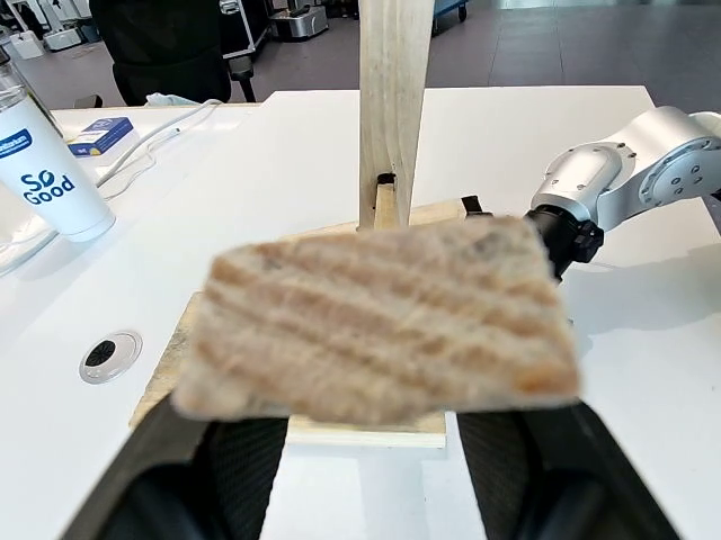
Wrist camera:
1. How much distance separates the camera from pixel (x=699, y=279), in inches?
approx. 12.1 inches
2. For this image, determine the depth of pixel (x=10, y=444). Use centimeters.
approx. 26.6 centimeters
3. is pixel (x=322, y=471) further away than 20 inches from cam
nope
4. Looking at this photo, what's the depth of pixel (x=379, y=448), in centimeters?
approx. 24.1 centimeters
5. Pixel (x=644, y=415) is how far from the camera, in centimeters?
approx. 24.0 centimeters
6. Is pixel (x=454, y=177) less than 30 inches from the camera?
yep
